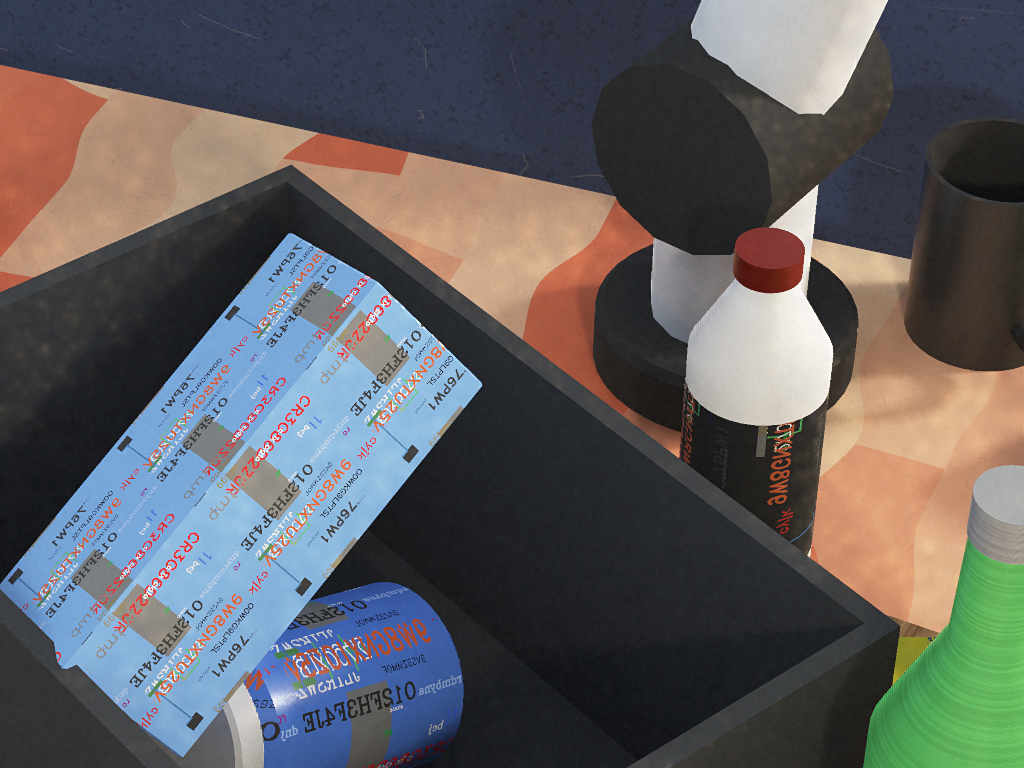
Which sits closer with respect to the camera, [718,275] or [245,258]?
[245,258]

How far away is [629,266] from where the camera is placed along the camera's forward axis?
59.96 inches

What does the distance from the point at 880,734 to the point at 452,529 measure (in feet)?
1.113

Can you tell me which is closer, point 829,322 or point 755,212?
point 755,212

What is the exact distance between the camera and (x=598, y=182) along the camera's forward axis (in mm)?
1808

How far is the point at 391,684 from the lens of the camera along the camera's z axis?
4.033 feet

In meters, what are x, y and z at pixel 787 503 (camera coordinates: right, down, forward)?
(0.123, 0.053, 1.348)

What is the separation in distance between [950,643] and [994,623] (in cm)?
2.5

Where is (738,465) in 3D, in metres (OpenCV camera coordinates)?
(0.100, 0.036, 1.330)

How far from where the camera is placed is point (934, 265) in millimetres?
1498

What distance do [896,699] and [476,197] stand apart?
634mm

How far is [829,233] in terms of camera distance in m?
1.775

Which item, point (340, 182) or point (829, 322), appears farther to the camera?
point (340, 182)

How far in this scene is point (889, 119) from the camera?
1.714 meters

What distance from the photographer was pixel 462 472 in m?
1.320

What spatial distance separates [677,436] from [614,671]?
216 mm

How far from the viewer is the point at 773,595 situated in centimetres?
116.8

